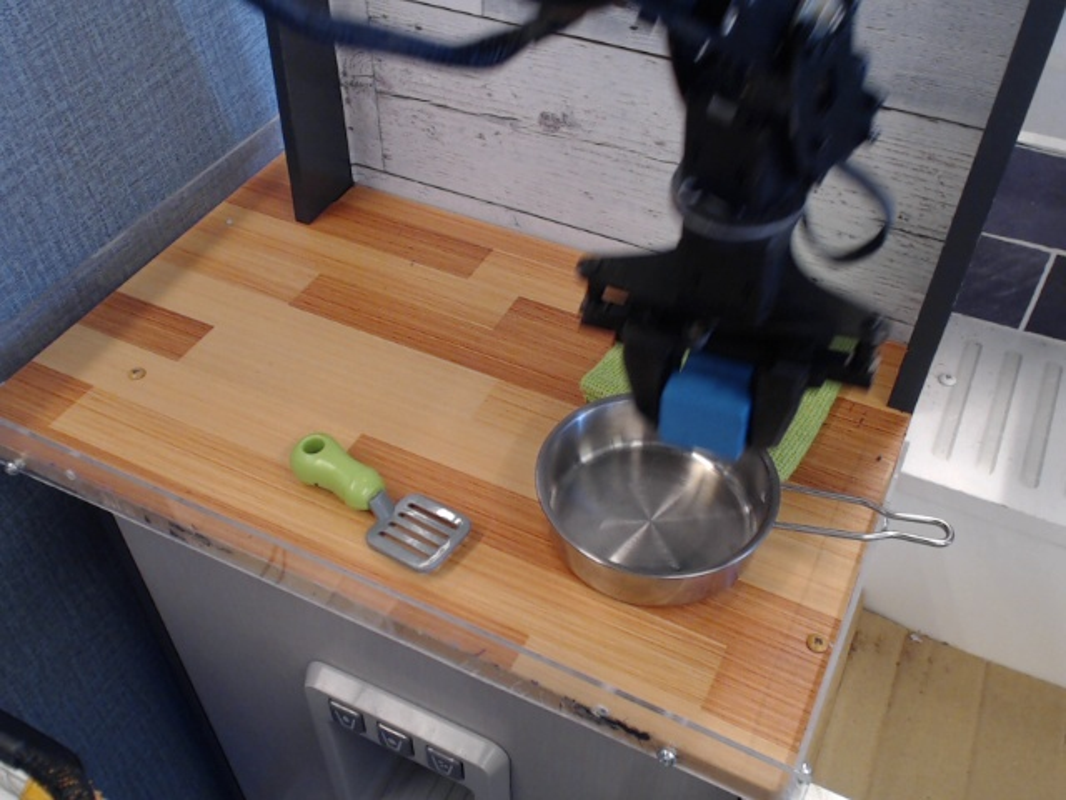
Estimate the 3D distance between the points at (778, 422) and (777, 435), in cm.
0.8
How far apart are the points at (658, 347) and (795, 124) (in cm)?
10.5
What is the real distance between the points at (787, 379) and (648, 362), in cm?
4.8
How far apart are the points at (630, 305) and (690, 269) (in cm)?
3.7
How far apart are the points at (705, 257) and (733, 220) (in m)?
0.022
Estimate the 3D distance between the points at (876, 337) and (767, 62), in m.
0.117
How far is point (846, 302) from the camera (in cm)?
33.2
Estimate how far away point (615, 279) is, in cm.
34.6
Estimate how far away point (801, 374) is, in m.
0.334
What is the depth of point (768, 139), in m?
0.269
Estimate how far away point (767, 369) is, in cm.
34.4
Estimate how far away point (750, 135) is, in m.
0.271
